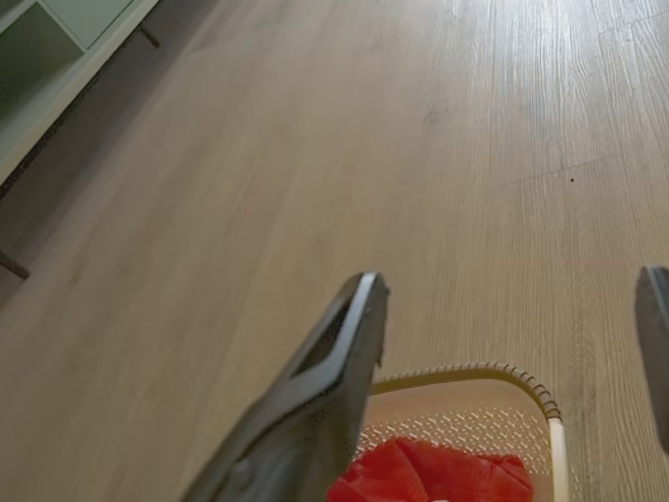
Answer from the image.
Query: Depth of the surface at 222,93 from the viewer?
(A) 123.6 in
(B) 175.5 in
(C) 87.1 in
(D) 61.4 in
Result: (D) 61.4 in
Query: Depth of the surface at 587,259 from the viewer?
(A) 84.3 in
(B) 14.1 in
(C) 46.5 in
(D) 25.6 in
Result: (D) 25.6 in
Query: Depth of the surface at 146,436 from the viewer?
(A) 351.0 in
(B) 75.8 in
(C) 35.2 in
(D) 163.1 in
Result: (C) 35.2 in
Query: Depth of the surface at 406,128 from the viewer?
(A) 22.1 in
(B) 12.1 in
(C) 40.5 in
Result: (C) 40.5 in
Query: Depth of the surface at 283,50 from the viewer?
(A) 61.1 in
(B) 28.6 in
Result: (A) 61.1 in
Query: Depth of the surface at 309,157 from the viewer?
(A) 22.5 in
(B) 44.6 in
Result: (B) 44.6 in
